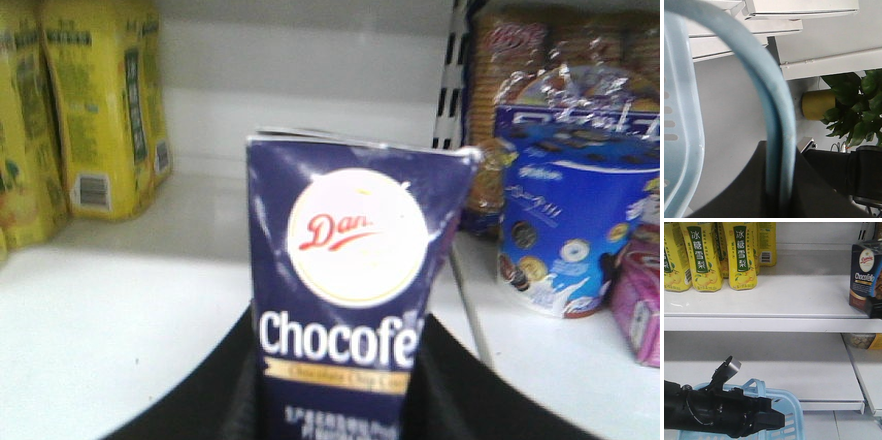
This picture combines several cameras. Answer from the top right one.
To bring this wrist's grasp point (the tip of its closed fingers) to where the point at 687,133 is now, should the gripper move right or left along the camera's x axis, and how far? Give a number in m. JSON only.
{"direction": "left", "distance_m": 0.093}

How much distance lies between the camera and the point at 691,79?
22.2 cm

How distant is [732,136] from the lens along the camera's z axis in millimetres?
1240

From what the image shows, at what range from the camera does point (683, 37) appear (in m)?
0.204

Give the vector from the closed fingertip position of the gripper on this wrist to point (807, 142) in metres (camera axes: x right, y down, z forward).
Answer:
(0.066, 0.040, 0.322)

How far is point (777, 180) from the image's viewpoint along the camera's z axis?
8.3 cm

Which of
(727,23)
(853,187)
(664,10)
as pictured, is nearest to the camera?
(727,23)

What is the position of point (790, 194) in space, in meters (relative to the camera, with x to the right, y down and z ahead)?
(0.007, 0.032, 0.085)

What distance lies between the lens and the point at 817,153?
0.423 m

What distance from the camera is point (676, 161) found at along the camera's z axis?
24.7 centimetres

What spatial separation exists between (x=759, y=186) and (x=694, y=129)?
18.1 centimetres

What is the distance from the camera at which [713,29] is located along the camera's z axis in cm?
7.3

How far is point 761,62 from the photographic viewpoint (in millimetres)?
76

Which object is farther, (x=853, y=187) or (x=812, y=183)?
(x=853, y=187)

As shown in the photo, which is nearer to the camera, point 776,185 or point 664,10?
point 776,185

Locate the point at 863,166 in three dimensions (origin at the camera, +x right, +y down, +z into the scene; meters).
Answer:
(0.147, 0.092, 0.368)

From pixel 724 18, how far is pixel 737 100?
121.0cm

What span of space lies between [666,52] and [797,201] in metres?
0.190

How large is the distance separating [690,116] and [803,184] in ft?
0.603

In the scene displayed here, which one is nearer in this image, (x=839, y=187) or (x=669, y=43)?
(x=669, y=43)

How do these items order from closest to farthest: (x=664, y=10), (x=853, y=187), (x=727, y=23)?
(x=727, y=23) → (x=664, y=10) → (x=853, y=187)

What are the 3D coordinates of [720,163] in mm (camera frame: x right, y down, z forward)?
(-269, 284, 1185)

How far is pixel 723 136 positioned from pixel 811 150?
0.824 m

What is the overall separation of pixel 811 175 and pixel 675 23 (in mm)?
180

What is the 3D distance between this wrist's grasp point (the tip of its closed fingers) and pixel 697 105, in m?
0.141

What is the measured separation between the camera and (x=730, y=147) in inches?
48.66

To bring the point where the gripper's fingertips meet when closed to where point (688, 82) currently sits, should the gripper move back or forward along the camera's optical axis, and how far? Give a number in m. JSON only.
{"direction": "forward", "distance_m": 0.101}
